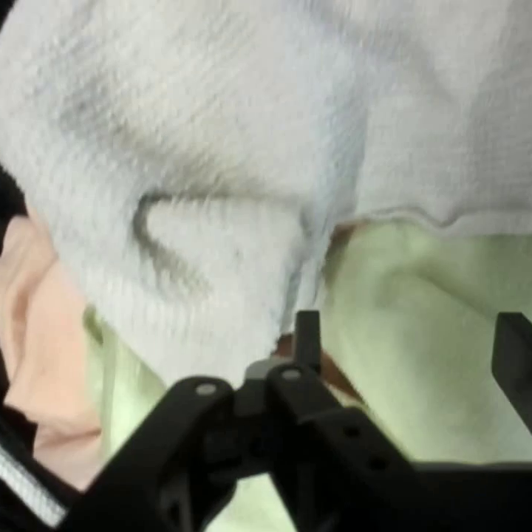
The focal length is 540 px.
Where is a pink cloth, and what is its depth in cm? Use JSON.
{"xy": [51, 357], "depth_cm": 23.8}
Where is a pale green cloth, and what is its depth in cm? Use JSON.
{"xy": [422, 287], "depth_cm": 23.2}
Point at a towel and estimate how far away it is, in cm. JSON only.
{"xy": [205, 128], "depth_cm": 20.4}
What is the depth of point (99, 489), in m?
0.09
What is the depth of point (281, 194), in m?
0.19
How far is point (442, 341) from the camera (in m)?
0.22
